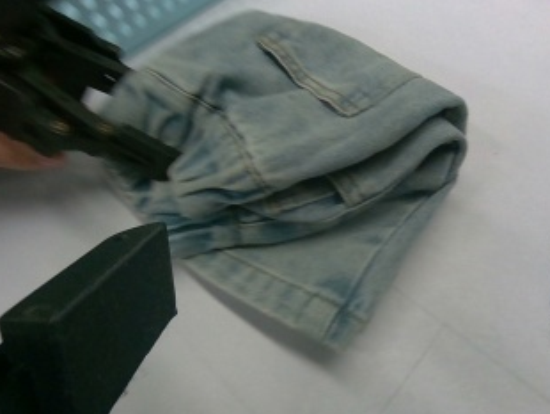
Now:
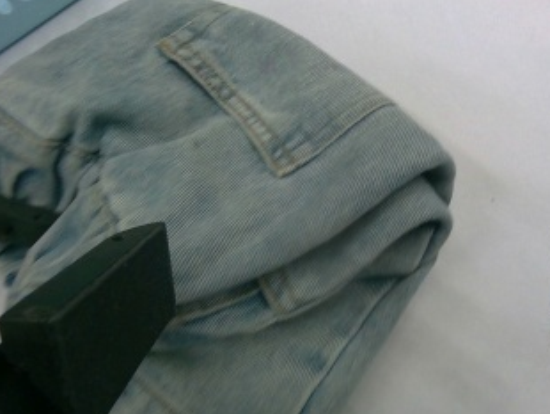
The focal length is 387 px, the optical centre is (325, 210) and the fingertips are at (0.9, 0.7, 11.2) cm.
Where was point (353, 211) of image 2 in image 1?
[402, 128]
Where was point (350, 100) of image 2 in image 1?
[393, 73]
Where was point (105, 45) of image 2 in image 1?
[224, 39]
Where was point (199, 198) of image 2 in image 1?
[298, 123]
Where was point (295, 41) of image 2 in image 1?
[351, 42]
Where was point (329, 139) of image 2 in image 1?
[381, 95]
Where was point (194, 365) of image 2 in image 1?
[284, 249]
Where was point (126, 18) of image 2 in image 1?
[235, 24]
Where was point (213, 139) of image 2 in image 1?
[300, 97]
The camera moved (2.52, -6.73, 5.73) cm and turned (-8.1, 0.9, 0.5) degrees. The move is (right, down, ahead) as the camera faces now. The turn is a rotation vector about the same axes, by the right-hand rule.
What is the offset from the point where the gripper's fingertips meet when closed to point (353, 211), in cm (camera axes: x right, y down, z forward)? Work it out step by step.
Same point in image 1: (402, 128)
Lens distortion: small
Corrected for the turn = (402, 128) rotated by (8.1, -0.9, -0.5) degrees = (398, 68)
Disparity in y = 68 - 211 = -143 px
Pixels from centre = 68 - 210 = -142 px
Depth = (focal length * move down - pixels from centre * move ahead) / disparity = (387 * (-6.73) - (-142) * 5.73) / (-143) = (-2604.51 - (-813.66)) / (-143) = -1790.85 / (-143) = 12.5 cm
Right of the camera = (x - centre x) * depth / focal length = (353 - 325) * 12.5 / 387 = 0.9 cm
Down from the camera = (y - centre y) * depth / focal length = (211 - 210) * 12.5 / 387 = 0.0 cm
Offset = (right, down, depth) - fingertips = (0.9, 0.0, 12.5) - (0.9, 0.7, 11.2) = (0.0, -0.7, 1.3) cm
Between the fingers? maybe
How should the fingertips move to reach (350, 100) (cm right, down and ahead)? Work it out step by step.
Same point in image 1: (393, 73)
Lens distortion: small
Corrected for the turn = (393, 73) rotated by (8.1, -0.9, -0.5) degrees = (389, 8)
Disparity in y = 8 - 100 = -92 px
Pixels from centre = 8 - 210 = -202 px
Depth = (focal length * move down - pixels from centre * move ahead) / disparity = (387 * (-6.73) - (-202) * 5.73) / (-92) = (-2604.51 - (-1157.46)) / (-92) = -1447.05 / (-92) = 15.7 cm
Right of the camera = (x - centre x) * depth / focal length = (350 - 325) * 15.7 / 387 = 1.0 cm
Down from the camera = (y - centre y) * depth / focal length = (100 - 210) * 15.7 / 387 = -4.5 cm
Offset = (right, down, depth) - fingertips = (1.0, -4.5, 15.7) - (0.9, 0.7, 11.2) = (0.1, -5.2, 4.5) cm
Between the fingers? no
